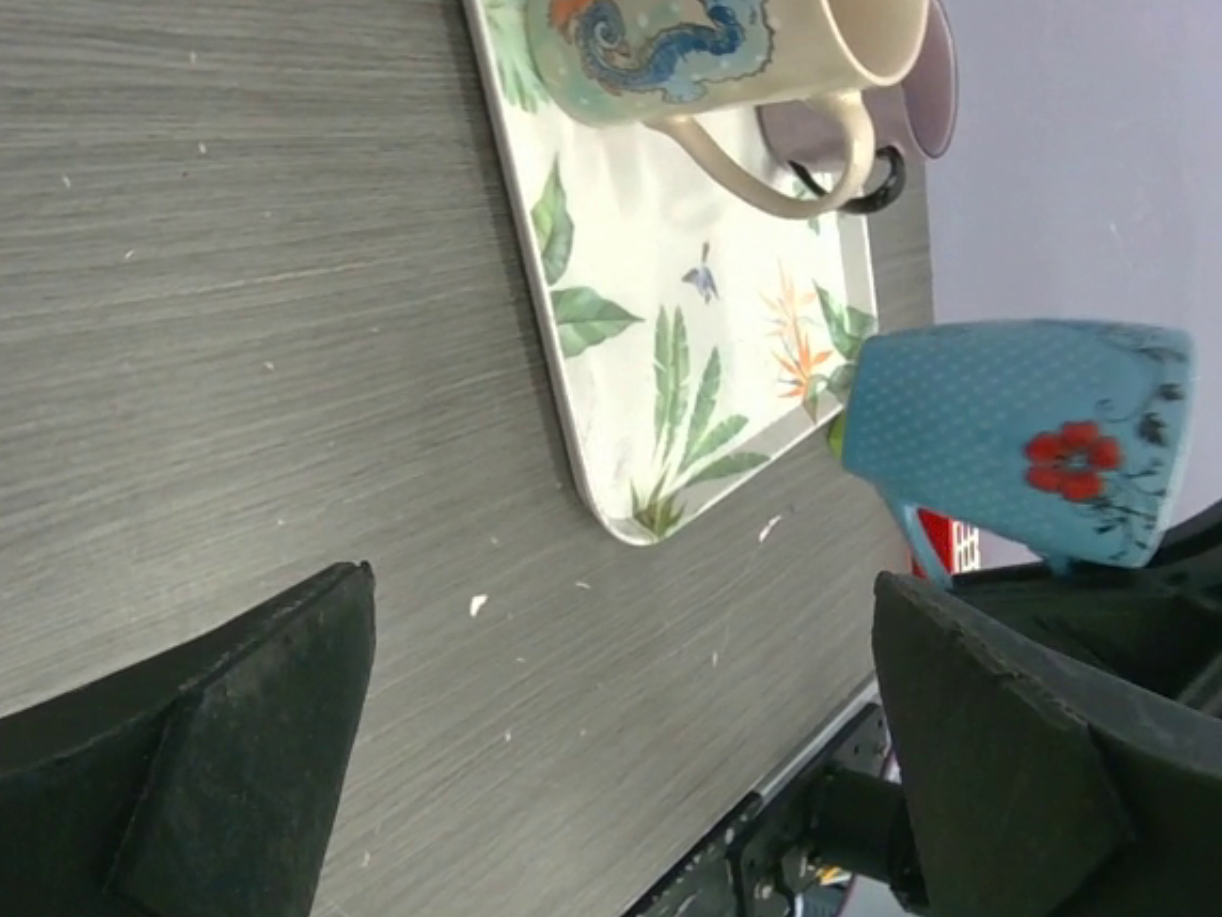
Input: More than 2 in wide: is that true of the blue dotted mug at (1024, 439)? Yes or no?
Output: Yes
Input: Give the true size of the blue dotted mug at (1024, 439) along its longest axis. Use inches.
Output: 4.1
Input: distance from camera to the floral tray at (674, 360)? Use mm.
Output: 471
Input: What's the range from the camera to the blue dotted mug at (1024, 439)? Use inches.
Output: 11.5
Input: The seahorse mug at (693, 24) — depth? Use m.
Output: 0.326
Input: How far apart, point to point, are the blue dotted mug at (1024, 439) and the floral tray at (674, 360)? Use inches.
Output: 8.4
